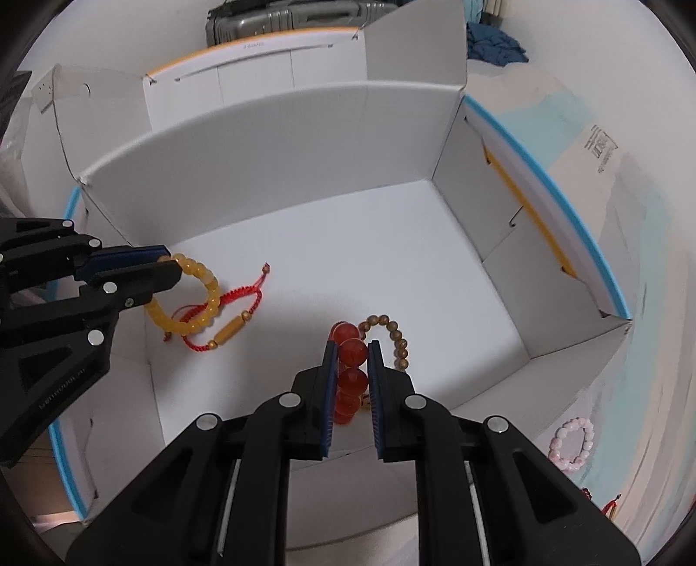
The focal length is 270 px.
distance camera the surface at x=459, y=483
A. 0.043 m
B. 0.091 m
A
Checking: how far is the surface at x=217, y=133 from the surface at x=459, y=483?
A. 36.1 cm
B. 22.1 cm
B
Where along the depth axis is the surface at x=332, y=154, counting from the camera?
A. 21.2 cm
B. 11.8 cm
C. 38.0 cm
A
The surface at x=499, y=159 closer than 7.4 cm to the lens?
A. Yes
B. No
B
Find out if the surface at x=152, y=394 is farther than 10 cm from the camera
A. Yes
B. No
A
